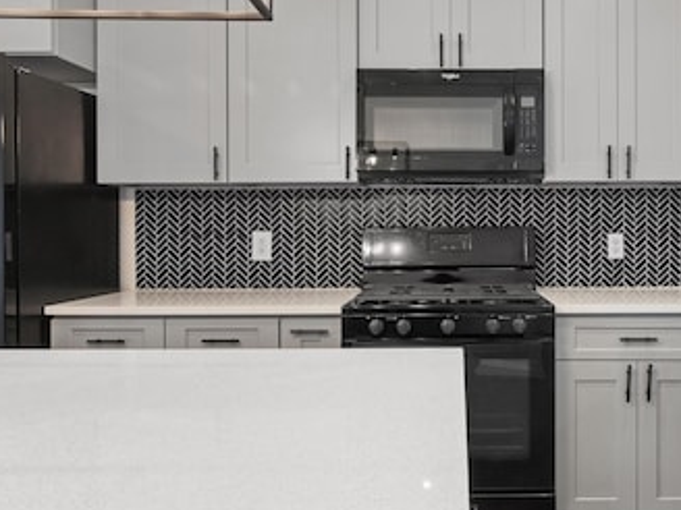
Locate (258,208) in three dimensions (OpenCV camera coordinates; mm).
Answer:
(-346, -204, 3525)

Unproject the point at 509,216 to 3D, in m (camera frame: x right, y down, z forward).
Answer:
(0.73, -0.17, 3.38)

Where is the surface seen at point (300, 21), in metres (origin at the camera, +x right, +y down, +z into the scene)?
(-0.15, -0.92, 3.15)

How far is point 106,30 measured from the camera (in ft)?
10.6

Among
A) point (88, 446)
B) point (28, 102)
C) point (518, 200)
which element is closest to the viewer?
point (88, 446)

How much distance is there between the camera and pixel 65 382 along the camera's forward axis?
1485mm

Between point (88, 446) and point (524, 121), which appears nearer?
point (88, 446)

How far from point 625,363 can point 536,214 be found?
827mm

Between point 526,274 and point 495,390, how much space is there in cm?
71

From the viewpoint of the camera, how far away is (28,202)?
2.85 m

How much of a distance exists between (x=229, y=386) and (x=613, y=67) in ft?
7.41

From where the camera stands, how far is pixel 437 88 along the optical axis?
3059mm

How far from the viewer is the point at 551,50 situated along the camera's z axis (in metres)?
3.05

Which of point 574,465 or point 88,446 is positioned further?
point 574,465

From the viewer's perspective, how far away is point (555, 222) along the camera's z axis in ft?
11.0

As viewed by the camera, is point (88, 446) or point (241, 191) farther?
point (241, 191)

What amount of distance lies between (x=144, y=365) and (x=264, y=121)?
68.1 inches

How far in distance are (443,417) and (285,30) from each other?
7.62 ft

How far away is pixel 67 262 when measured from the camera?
10.2 feet

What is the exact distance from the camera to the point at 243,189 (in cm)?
354

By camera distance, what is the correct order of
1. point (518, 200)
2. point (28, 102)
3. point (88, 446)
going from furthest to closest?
point (518, 200) > point (28, 102) > point (88, 446)

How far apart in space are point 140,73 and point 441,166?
4.09ft

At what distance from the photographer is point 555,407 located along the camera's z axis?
2826 millimetres
